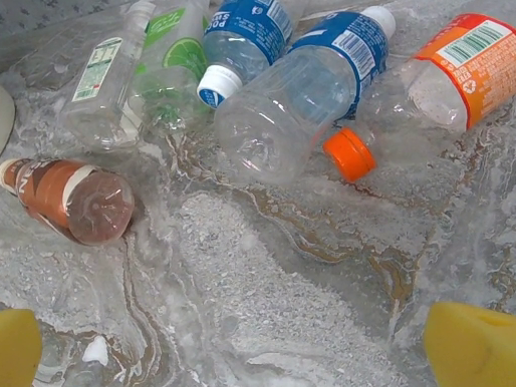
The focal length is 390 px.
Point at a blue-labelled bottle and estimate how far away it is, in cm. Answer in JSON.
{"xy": [270, 125], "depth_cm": 21.5}
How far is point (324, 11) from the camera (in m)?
0.355
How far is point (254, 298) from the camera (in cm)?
24.2
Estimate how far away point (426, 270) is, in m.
0.213
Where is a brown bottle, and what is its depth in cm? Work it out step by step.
Position in the image: (82, 201)
Opposite edges: (52, 227), (75, 161)
Size in the image = √((75 − 52)² + (227 − 161)²) = 70 px
Physical size ≈ 4.9 cm
Distance = focal length × physical size / size in the image = 390 × 4.9 / 70 = 27.3 cm
